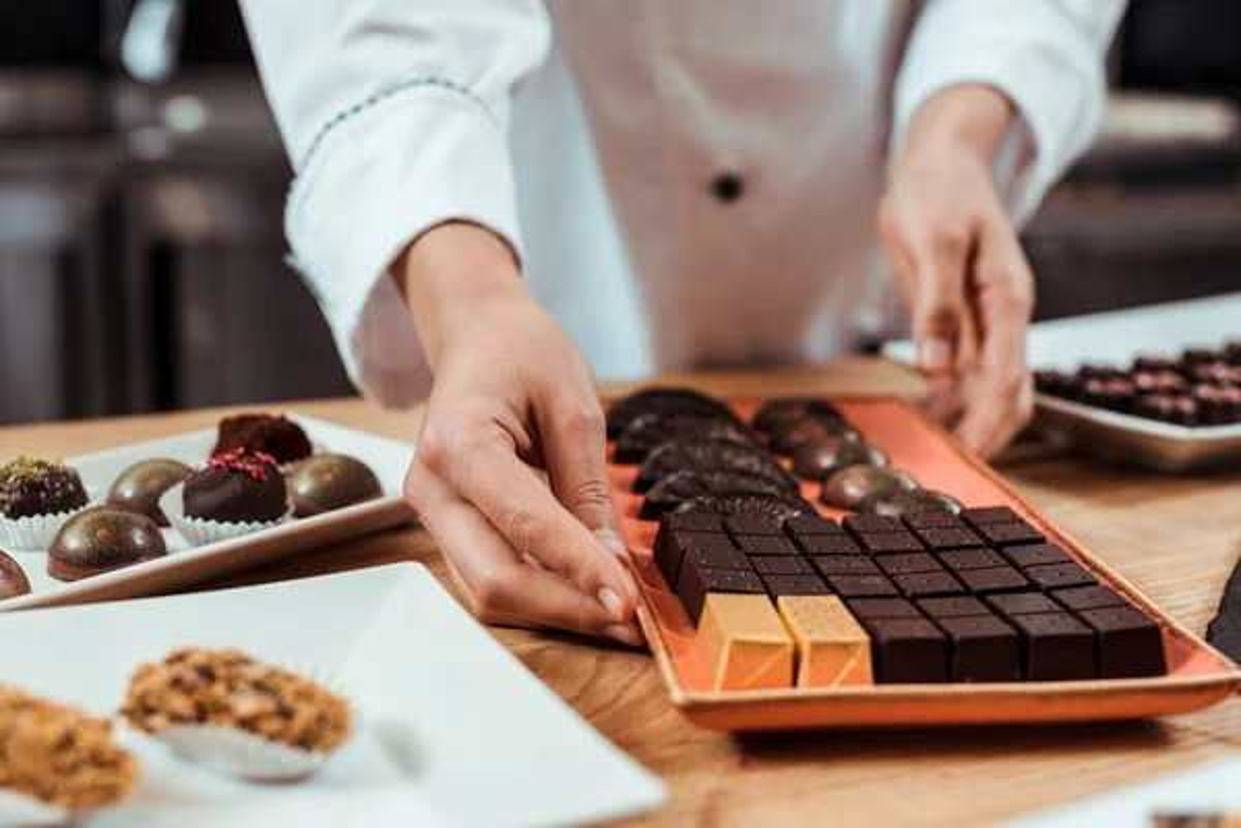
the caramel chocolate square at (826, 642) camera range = 458 millimeters.
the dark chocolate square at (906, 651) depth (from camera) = 461 millimeters.
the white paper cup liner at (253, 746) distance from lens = 422 millimeters.
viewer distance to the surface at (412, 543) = 588 millimeters.
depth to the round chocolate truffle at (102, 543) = 522 millimeters.
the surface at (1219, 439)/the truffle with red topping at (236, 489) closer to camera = The truffle with red topping at (236, 489).
